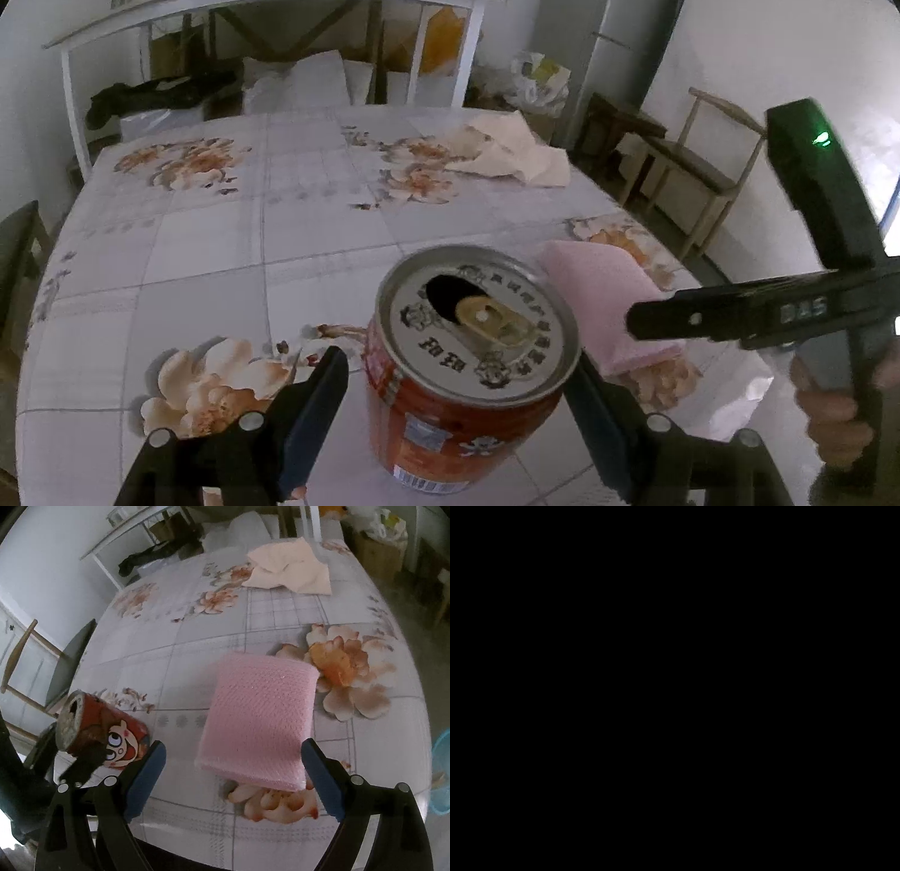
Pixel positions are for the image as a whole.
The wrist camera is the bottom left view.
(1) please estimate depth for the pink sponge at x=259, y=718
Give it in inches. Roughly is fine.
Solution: Approximately 5 in
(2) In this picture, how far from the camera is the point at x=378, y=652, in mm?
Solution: Approximately 150 mm
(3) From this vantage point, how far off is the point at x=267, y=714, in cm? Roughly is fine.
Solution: Approximately 12 cm
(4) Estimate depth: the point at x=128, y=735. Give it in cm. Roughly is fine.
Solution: Approximately 16 cm
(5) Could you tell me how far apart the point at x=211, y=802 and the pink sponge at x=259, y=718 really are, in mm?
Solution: Approximately 89 mm
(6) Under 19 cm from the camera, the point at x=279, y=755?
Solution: Yes
